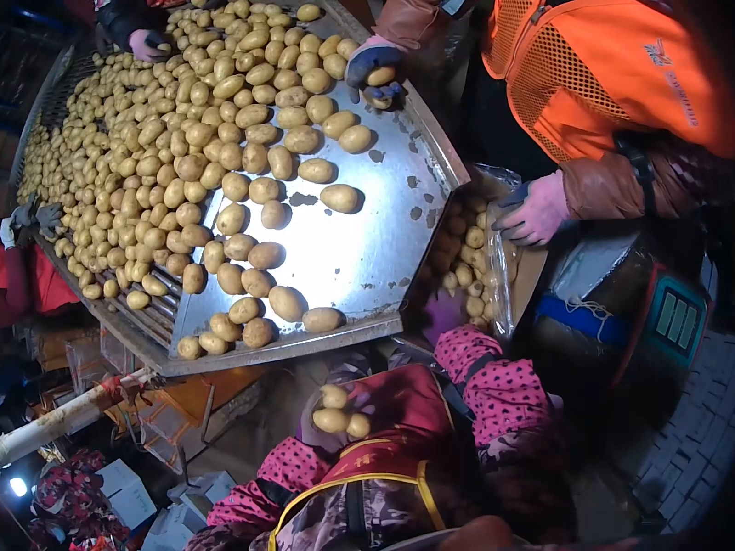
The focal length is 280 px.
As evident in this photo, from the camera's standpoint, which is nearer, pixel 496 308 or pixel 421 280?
pixel 496 308

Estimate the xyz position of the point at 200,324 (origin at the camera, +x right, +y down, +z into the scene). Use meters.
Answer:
(-0.362, 0.108, 0.532)

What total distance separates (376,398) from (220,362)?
0.370 metres

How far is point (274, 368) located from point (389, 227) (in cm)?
106.8

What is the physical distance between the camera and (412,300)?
658mm

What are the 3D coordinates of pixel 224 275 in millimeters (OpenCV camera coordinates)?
(-264, -1, 476)

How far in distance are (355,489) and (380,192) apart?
455mm

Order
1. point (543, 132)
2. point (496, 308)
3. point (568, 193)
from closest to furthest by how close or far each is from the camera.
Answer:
1. point (568, 193)
2. point (543, 132)
3. point (496, 308)

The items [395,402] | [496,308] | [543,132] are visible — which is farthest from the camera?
[395,402]

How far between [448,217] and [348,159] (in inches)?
11.90

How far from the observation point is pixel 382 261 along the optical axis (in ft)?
1.650

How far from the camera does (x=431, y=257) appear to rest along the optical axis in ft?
2.163

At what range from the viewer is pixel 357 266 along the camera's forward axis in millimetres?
512

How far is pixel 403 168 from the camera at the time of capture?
1.585 ft

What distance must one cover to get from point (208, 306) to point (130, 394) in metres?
0.289

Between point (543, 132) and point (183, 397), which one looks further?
point (183, 397)

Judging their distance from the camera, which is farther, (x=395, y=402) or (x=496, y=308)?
(x=395, y=402)

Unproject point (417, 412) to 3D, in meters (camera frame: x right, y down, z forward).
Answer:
(0.122, 0.315, 0.595)

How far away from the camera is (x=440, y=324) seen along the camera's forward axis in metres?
0.595

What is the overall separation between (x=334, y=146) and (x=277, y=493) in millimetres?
624

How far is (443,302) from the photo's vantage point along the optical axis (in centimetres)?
61.5

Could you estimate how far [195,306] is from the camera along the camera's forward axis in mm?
529

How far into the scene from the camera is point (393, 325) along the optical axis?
1.495 ft
